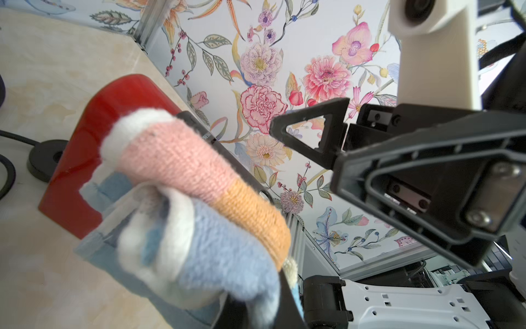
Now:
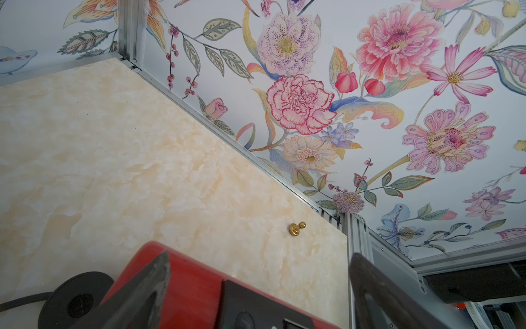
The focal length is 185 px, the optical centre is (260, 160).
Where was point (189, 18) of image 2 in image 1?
[196, 29]
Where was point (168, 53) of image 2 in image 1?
[173, 49]
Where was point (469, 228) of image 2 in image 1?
[377, 234]
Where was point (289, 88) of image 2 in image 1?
[258, 95]
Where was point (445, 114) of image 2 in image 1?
hidden
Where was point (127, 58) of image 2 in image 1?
[139, 43]
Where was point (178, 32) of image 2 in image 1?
[185, 36]
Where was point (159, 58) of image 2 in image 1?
[165, 51]
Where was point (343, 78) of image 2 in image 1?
[294, 94]
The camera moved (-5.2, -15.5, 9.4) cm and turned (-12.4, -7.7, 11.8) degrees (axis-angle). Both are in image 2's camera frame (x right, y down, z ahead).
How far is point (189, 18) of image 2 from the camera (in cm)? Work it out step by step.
Match in image 1: (196, 29)
Lens distortion: small, but non-square pixels can throw off triangulation
Depth ≈ 39.8 cm
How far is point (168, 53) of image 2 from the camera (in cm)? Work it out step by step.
Match in image 1: (173, 49)
Lens distortion: small, but non-square pixels can throw off triangulation
Depth ≈ 45.9 cm
